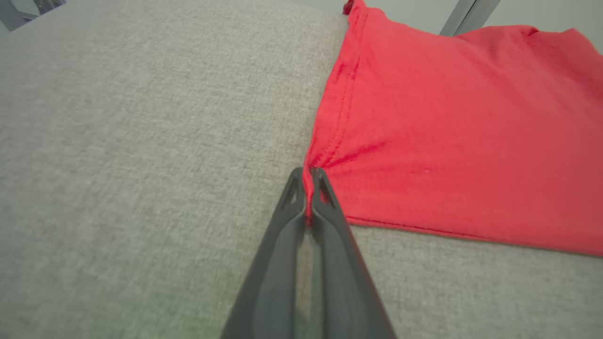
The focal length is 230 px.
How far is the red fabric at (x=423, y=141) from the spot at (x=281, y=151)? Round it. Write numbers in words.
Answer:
three inches
